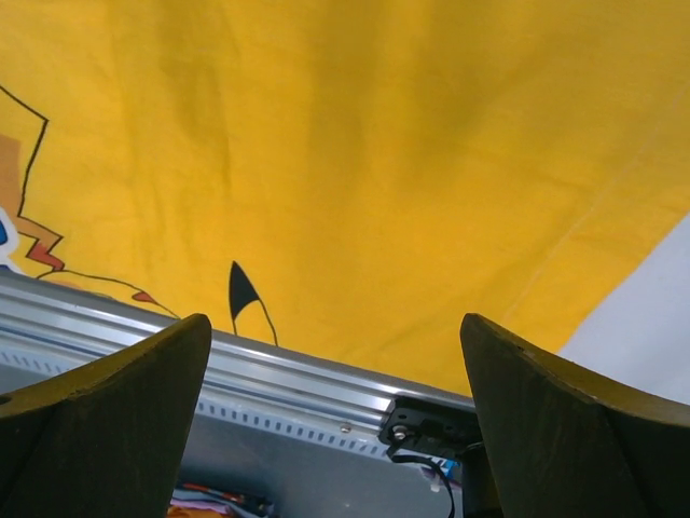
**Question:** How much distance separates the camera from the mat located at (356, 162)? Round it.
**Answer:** 21 centimeters

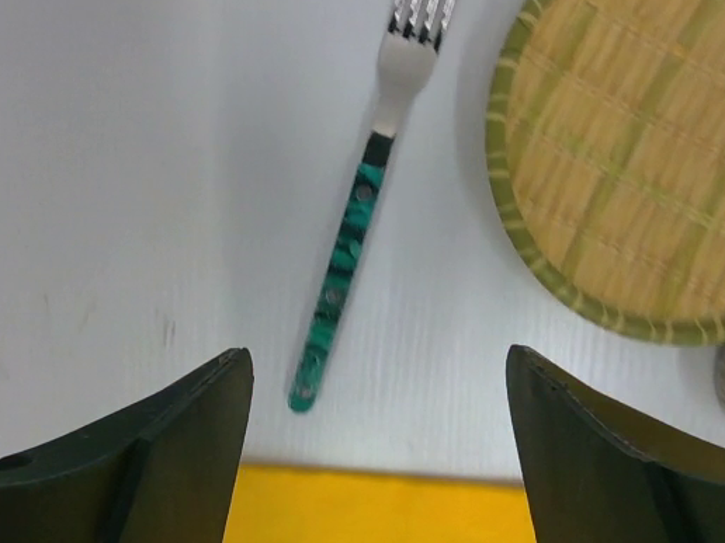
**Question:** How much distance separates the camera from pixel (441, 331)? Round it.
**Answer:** 25 centimeters

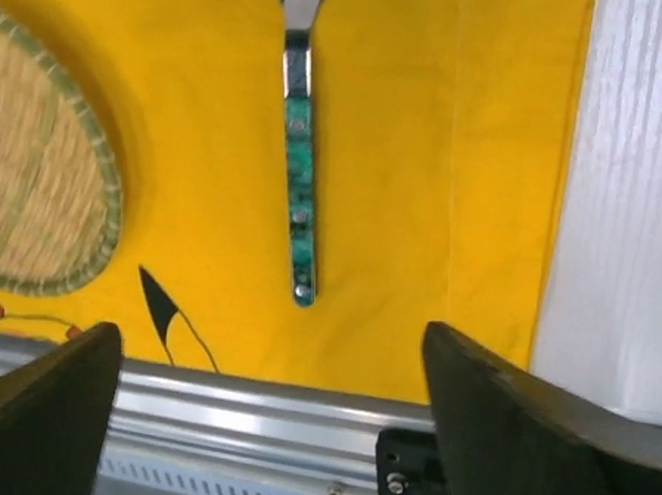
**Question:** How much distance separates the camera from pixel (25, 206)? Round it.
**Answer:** 33 centimeters

